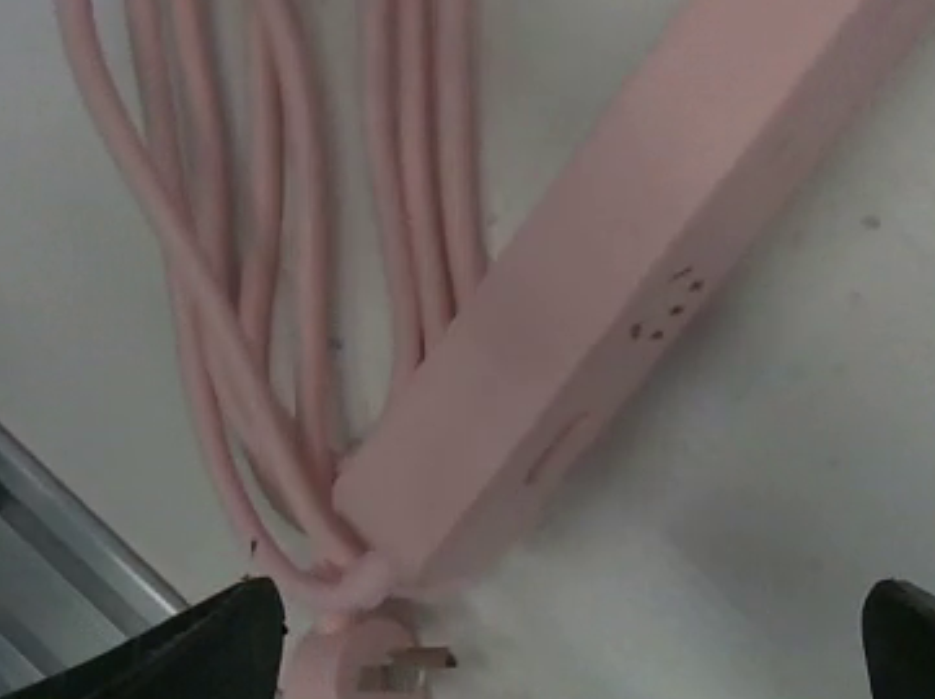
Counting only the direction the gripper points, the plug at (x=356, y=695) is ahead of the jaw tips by 3 centimetres.
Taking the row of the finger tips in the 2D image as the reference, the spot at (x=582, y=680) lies below it.
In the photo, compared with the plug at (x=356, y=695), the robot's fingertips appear higher.
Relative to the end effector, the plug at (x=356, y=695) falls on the left.
